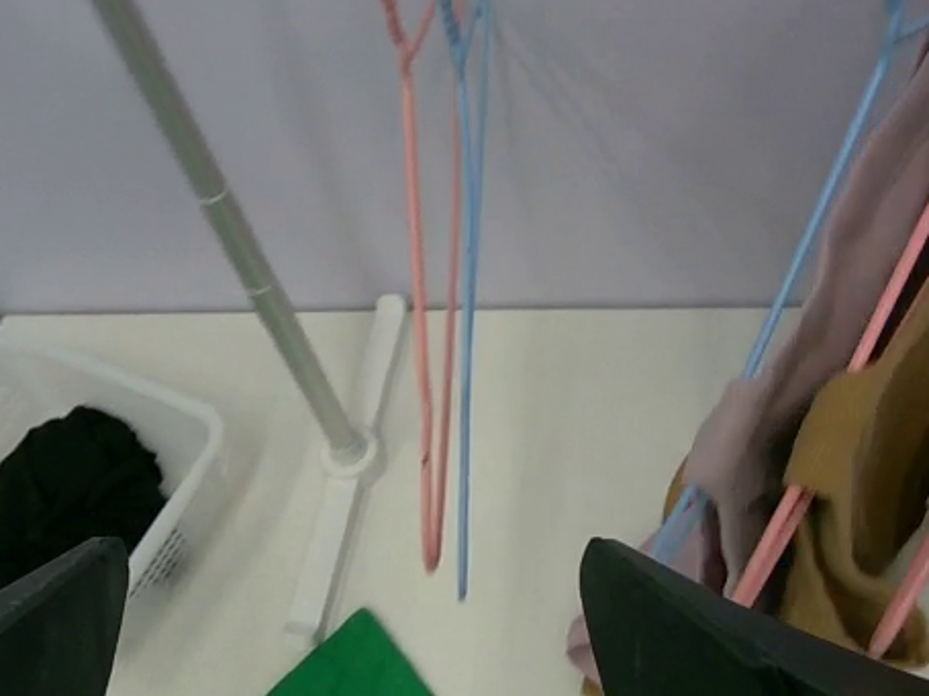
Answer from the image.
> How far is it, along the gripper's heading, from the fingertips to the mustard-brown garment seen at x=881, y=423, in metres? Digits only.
0.118
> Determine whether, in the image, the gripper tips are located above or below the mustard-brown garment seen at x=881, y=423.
below
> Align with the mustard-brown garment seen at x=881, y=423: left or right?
right
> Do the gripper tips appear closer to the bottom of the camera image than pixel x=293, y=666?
no
